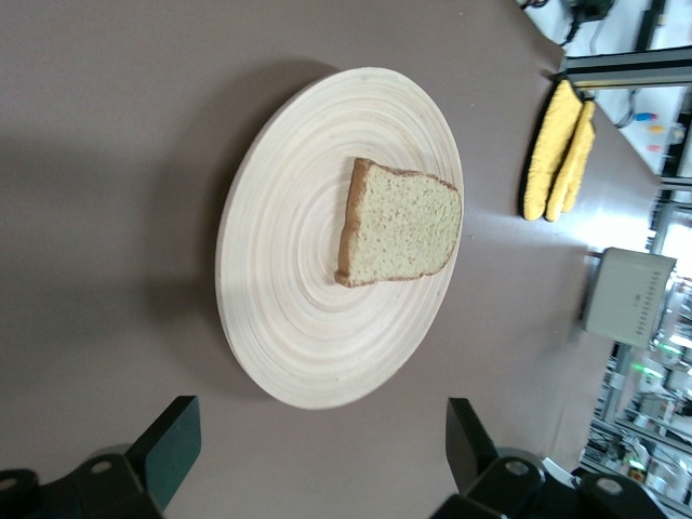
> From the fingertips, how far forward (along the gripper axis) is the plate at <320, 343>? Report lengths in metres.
Around 0.224 m.
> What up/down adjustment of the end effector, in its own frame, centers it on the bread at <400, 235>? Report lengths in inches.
2.7 in up.
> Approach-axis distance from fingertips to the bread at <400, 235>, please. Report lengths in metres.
Around 0.255 m.
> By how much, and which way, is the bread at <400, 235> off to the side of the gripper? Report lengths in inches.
2.4 in right.
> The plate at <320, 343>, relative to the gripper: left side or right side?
Left.
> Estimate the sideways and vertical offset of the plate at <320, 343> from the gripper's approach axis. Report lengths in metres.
0.017 m left, 0.031 m down.
